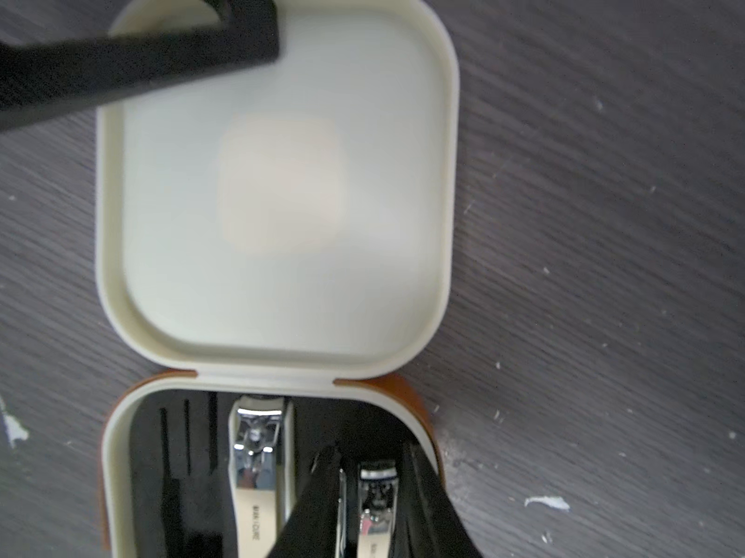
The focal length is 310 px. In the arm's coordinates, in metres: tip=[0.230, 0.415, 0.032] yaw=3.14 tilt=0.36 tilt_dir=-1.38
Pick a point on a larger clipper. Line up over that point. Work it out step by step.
Larger clipper: pixel (256, 459)
Spot straight below the gripper: (390, 427)
Error right in the picture ≈ -0.039 m
Error up in the picture ≈ -0.001 m
Picture right, in the arm's axes = (cos(yaw), sin(yaw)) = (cos(3.14), sin(3.14)) = (-1.000, 0.002)
Picture up, in the arm's axes = (-sin(yaw), cos(yaw)) = (-0.002, -1.000)
Move = error right × picture right + error up × picture up = -0.039 × (-1.000, 0.002) + (-0.001) × (-0.002, -1.000) = (0.039, 0.001) m
Goal = tip + move = (0.230, 0.415) + (0.039, 0.001) = (0.269, 0.416) m
Distance to move = √(0.039² + 0.001²) = 0.039 m
Lined up before the move (within 0.02 m)? 0.039 ≥ 0.02, so no
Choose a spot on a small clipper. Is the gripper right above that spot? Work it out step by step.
Small clipper: pixel (376, 508)
Spot straight below the gripper: (390, 427)
Error right in the picture ≈ 0.000 m
Error up in the picture ≈ 0.007 m (measured in the arm's xy plane; from this camera angle, the point appears below the landing spot)
Picture right, in the arm's axes = (cos(yaw), sin(yaw)) = (cos(3.14), sin(3.14)) = (-1.000, 0.002)
Picture up, in the arm's axes = (-sin(yaw), cos(yaw)) = (-0.002, -1.000)
Move = error right × picture right + error up × picture up = 0.000 × (-1.000, 0.002) + 0.007 × (-0.002, -1.000) = (0.000, -0.007) m
Goal = tip + move = (0.230, 0.415) + (0.000, -0.007) = (0.230, 0.408) m
Distance to move = √(0.000² + (-0.007)²) = 0.007 m
Lined up (within 0.02 m)? 0.007 < 0.02, so yes
